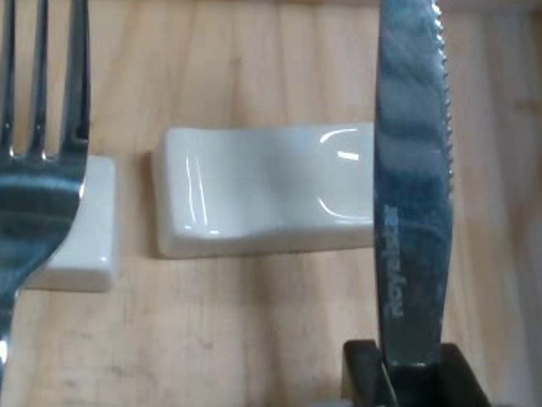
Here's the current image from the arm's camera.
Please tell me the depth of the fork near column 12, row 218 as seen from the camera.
The camera is 0.209m from the fork near column 12, row 218.
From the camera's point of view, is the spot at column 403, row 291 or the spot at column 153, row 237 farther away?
The spot at column 153, row 237, by depth.
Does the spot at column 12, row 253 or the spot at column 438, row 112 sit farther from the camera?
The spot at column 12, row 253 is more distant.
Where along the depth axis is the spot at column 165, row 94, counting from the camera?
I'd say 0.255m.
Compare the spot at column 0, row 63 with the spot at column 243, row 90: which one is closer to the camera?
The spot at column 0, row 63 is nearer the lens.
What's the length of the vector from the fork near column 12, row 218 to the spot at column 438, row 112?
Around 0.102m, point to point.
